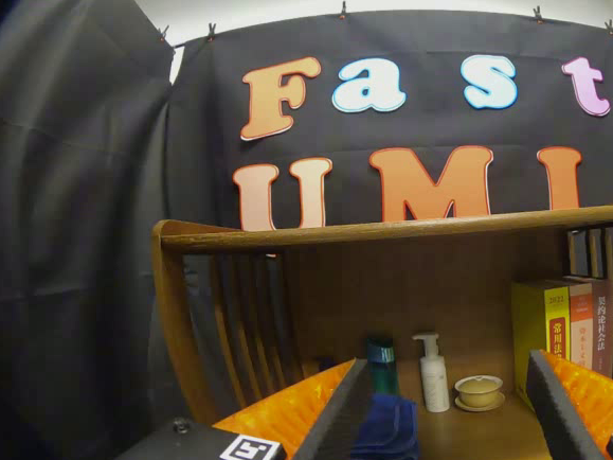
A straight line from point <384, 142> to the saucer near <498, 401> would be 0.91 m long.
A straight line from the white pump bottle near <432, 373> to the folded blue towel near <384, 444> would be 0.20 m long.
A straight line from point <198, 125> to the dark green bottle near <382, 363> would be 1.13 m long.
A straight line from point <578, 76> to point <500, 59> would be 0.36 m long.
A straight line from point <210, 300> to point <222, 268> would be 0.66 m long.
In the depth comparison of the white pump bottle near <432, 373> and the folded blue towel near <384, 444>, the closer one is the folded blue towel.
